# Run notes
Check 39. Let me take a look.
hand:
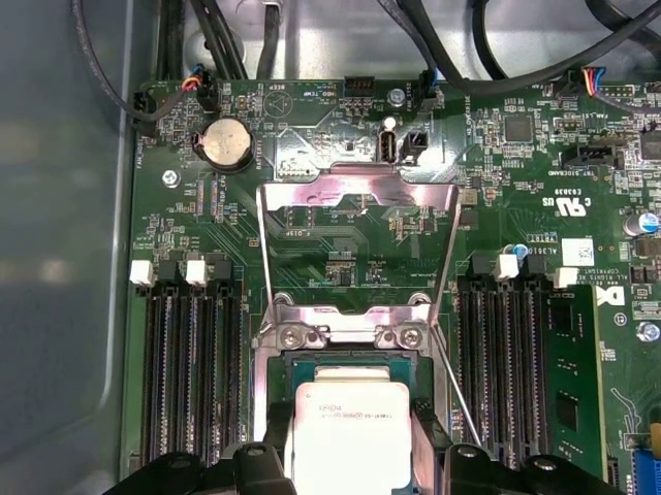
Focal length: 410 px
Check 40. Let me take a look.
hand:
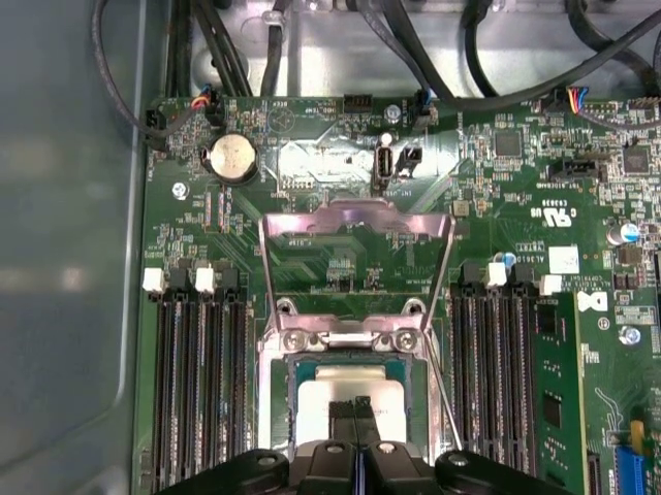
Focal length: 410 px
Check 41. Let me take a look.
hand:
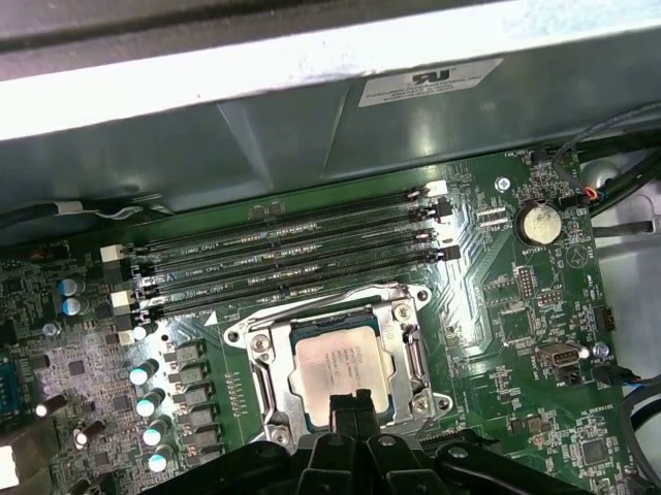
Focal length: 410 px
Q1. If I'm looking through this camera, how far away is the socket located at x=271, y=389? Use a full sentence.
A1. The camera depth at the socket located at x=271, y=389 is 0.194 m.

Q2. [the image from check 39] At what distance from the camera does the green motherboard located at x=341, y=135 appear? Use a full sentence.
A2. The estimated depth of the green motherboard located at x=341, y=135 from the camera is 0.173 m.

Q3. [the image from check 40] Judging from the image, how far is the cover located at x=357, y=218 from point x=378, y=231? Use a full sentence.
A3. distance from the cover located at x=357, y=218 to point x=378, y=231 is roughly 0.011 m

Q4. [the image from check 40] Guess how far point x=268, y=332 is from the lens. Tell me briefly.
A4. Point x=268, y=332 is at a depth of 0.172 m.

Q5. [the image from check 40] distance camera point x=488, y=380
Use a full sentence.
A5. From where the picture was taken, point x=488, y=380 is about 0.170 m away.

